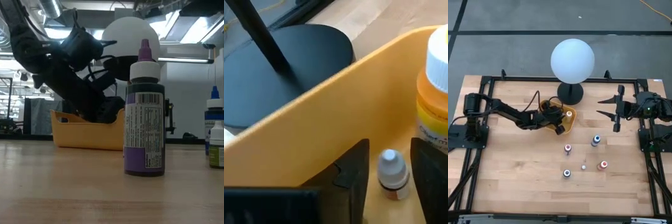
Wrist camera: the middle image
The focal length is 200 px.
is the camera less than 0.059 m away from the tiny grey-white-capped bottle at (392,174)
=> No.
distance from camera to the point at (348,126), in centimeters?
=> 11.3
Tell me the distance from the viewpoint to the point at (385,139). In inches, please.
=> 5.3
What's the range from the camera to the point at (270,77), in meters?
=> 0.206
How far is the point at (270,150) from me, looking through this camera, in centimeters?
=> 9.7
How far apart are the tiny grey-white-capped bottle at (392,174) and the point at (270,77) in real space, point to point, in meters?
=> 0.152
